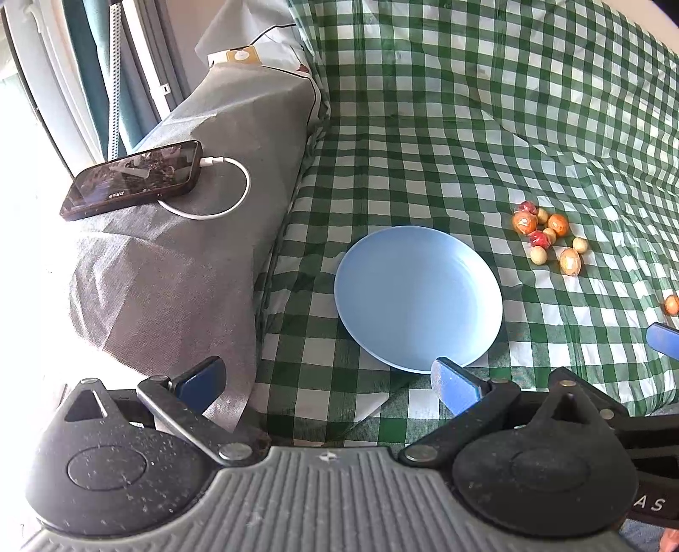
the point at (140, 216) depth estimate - 24 cm.
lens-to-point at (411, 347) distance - 32 cm.
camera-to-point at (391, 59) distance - 50 cm.
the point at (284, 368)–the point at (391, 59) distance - 59 cm.
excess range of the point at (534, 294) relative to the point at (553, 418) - 29 cm.
